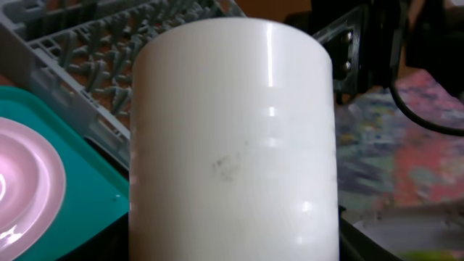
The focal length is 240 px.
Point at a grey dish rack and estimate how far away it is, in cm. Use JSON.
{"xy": [73, 40], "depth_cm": 35.6}
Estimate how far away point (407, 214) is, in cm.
35.9
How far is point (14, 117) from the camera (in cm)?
31.9
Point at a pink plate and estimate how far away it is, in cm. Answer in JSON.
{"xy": [32, 178], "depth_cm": 29.4}
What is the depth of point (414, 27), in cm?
21.4
